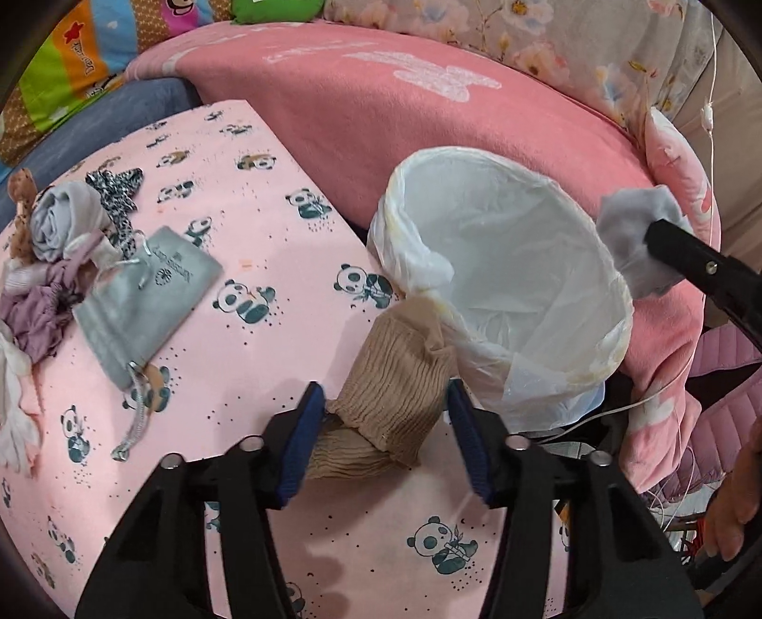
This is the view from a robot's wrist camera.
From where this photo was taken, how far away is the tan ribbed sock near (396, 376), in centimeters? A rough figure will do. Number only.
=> 12
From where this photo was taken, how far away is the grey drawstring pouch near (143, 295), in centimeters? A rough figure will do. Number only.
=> 13
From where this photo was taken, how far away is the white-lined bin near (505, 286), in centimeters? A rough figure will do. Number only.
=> 37
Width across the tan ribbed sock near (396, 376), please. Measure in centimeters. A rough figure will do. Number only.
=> 4
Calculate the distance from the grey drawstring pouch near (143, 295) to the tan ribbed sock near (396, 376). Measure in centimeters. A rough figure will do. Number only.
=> 15
